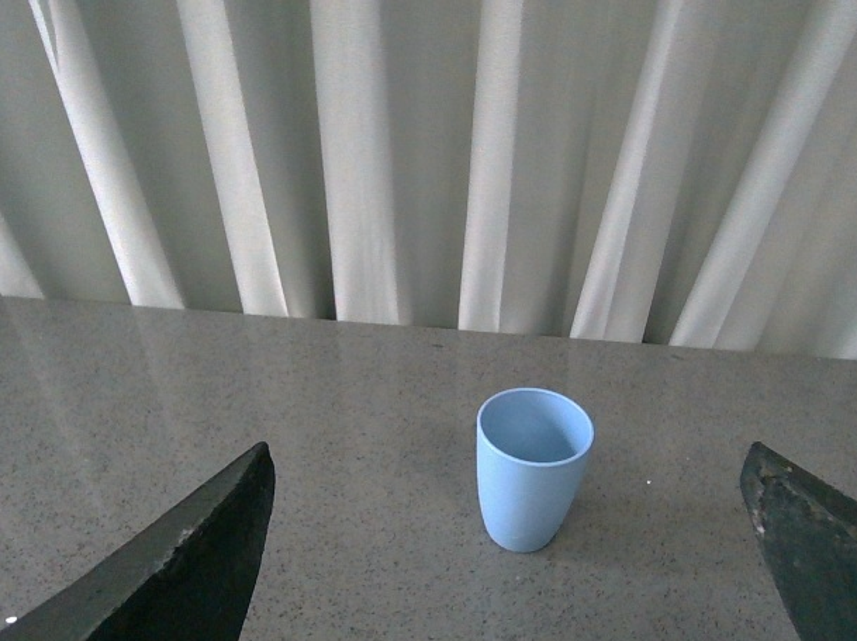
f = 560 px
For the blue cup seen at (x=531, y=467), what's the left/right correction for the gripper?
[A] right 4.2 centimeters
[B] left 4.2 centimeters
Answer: [A]
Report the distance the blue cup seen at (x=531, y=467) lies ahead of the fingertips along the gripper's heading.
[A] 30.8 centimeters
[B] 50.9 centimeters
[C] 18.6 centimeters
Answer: [C]
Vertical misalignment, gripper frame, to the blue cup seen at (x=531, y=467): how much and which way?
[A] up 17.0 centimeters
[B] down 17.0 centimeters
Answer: [B]
